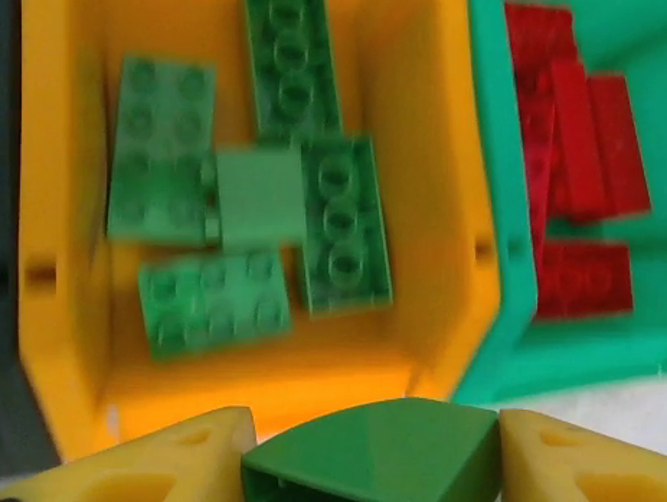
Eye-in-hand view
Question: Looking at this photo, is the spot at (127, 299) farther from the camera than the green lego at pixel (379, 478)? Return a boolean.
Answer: true

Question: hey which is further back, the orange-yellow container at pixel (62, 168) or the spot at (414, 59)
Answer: The farther one is the spot at (414, 59).

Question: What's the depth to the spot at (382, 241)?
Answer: That's 208 millimeters.

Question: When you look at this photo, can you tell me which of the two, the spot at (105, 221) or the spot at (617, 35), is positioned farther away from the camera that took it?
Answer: That's the spot at (617, 35).

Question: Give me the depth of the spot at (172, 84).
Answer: Depth: 198 millimeters.

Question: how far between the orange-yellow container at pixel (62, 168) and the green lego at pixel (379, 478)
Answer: About 102 millimeters, straight-line.

